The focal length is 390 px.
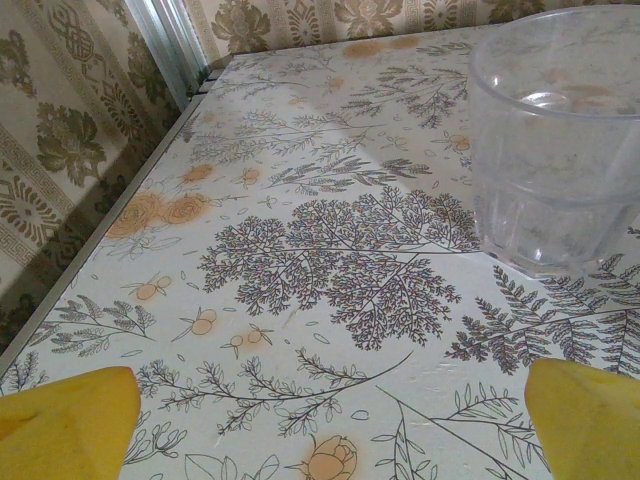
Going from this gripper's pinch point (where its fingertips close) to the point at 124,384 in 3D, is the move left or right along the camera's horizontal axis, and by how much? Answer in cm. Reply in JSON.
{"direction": "left", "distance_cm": 4.8}

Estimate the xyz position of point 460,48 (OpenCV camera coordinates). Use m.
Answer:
(0.123, -0.172, 0.346)

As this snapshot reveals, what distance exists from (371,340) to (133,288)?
0.142 m

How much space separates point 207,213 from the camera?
25.8 centimetres

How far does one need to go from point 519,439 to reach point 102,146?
39.0 centimetres

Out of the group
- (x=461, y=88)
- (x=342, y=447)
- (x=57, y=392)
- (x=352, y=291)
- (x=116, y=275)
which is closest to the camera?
(x=57, y=392)

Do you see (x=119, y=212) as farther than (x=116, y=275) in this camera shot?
Yes

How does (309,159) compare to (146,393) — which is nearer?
(146,393)

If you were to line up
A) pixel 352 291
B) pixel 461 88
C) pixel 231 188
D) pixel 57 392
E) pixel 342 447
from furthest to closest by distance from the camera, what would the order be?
1. pixel 461 88
2. pixel 231 188
3. pixel 352 291
4. pixel 342 447
5. pixel 57 392

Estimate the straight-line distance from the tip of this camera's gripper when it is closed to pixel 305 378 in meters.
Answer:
0.080

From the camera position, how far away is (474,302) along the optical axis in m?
0.178

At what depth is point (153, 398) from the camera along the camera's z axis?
6.94 inches

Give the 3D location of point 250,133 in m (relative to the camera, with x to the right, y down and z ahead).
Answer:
(-0.059, -0.087, 0.315)

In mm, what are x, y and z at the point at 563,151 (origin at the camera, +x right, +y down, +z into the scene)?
(78, -29, 125)

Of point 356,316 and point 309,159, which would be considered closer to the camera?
point 356,316

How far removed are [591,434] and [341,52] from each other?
0.389 meters

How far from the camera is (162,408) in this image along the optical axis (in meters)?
0.172

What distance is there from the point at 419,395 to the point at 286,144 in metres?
0.205

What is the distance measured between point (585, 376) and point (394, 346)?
0.317 ft

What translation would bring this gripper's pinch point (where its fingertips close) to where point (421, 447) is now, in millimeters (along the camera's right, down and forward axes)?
(34, 42, 49)

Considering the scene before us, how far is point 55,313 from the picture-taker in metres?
0.223

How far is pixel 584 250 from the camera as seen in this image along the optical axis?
0.172 m

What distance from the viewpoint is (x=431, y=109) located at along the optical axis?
28.9 centimetres

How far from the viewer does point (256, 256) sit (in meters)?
0.223

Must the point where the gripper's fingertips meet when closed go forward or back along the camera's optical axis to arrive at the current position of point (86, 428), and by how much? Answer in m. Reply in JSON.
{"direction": "back", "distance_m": 0.017}

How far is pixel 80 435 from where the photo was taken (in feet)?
0.244

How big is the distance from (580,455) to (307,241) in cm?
16.5
